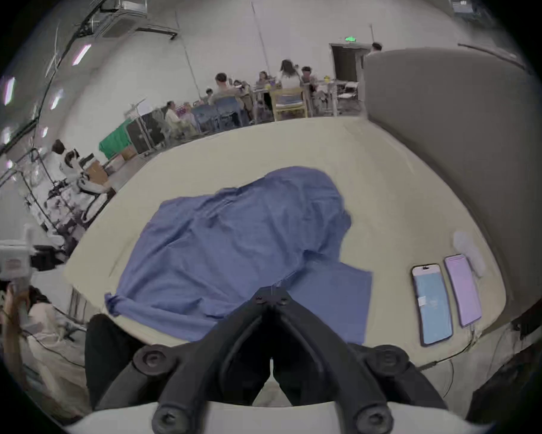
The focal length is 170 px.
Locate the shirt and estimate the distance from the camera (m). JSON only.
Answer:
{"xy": [232, 246], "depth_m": 0.385}

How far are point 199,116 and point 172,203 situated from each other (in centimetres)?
323.2

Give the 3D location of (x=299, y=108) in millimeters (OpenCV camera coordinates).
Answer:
(474, -1789, 2411)

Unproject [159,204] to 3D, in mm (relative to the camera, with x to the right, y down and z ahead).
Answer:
(-478, -56, 630)

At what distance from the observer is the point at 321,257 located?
1.070 feet

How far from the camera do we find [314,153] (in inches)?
26.25

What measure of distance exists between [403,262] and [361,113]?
442.3 centimetres

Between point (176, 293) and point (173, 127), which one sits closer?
point (176, 293)

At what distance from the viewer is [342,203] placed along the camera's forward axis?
1.388ft

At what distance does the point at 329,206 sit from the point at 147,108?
27.099 ft

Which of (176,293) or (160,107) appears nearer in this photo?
(176,293)

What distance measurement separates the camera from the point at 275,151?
2.461 feet

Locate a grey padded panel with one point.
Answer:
(450, 145)

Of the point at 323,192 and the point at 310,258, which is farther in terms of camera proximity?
the point at 323,192

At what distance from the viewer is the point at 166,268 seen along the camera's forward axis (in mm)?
371

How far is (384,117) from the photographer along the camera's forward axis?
0.768 m

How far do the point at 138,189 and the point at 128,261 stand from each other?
2.225ft

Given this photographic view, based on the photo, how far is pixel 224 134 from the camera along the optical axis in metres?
1.253

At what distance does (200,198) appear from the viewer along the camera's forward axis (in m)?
0.564
